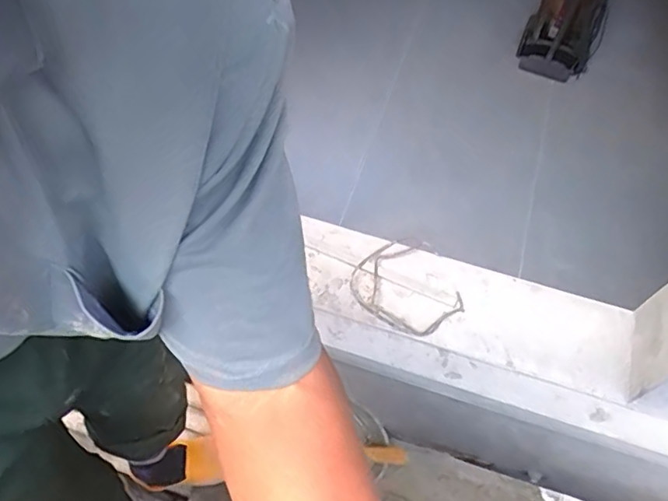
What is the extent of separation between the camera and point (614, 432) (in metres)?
1.389

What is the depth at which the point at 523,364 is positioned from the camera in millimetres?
1408

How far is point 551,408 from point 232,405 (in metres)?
1.256

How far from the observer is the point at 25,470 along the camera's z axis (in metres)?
0.681

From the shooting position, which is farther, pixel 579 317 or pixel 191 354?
pixel 579 317

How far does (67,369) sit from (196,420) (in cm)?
79.3

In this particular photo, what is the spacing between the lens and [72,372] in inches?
23.48

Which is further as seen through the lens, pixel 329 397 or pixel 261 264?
pixel 329 397

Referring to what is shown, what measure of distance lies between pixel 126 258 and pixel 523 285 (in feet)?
4.526

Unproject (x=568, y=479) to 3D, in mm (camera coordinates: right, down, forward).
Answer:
(834, 814, 1996)

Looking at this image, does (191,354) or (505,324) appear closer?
(191,354)

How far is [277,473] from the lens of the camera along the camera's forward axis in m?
0.315

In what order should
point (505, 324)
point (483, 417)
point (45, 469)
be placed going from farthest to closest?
point (483, 417) → point (505, 324) → point (45, 469)

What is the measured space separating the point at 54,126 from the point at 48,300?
122 mm

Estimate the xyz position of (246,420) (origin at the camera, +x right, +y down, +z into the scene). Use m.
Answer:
(-0.051, 0.099, 0.326)

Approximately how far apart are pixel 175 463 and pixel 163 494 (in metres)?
0.094

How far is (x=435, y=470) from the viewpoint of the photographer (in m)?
1.273

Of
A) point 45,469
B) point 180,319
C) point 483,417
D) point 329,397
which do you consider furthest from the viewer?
point 483,417

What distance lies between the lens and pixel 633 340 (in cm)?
141.2

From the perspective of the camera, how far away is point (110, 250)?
0.906 feet

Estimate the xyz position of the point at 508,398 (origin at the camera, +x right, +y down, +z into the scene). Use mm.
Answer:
(434, 368, 1394)

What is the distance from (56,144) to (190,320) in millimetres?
105

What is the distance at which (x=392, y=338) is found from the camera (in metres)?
1.441
